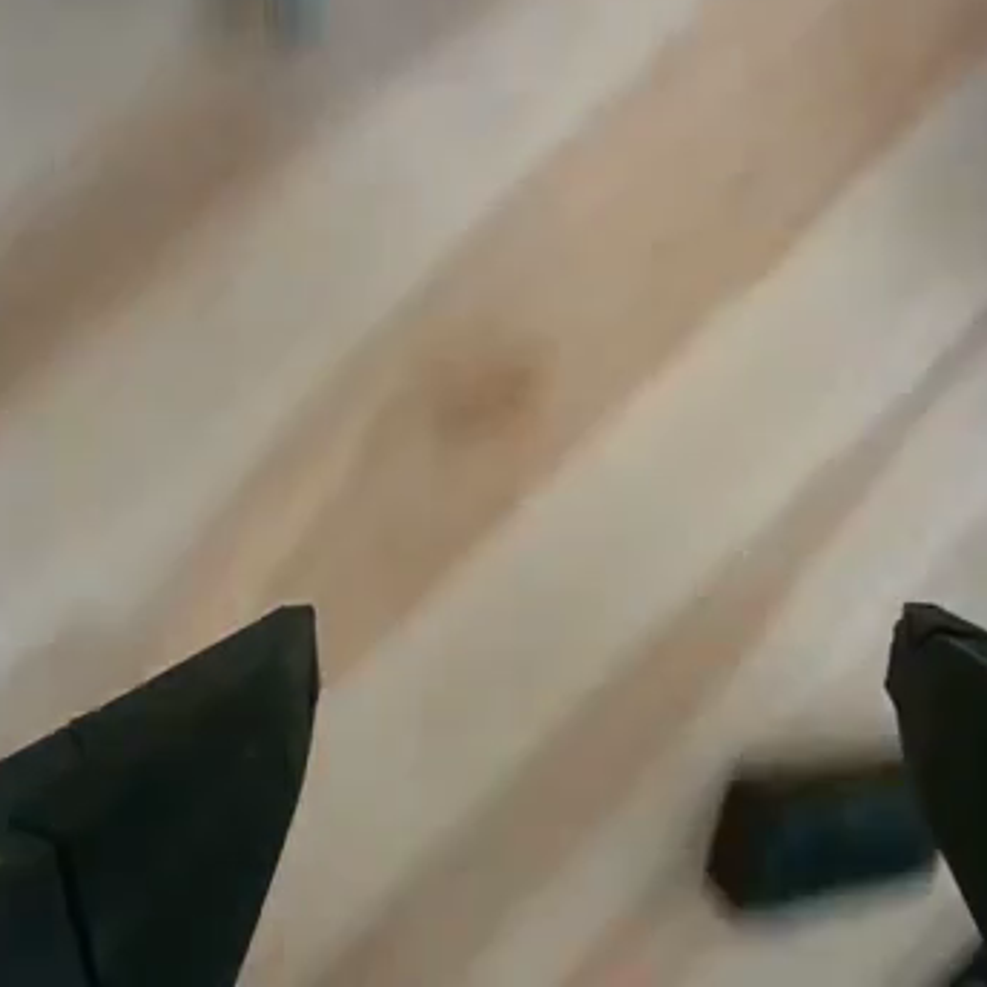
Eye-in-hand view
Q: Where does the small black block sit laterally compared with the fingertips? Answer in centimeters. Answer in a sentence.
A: That's 5.8cm to the right.
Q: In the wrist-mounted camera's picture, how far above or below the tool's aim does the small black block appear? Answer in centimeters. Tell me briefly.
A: Looks like 9.1cm down.
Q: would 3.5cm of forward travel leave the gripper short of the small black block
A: Yes.
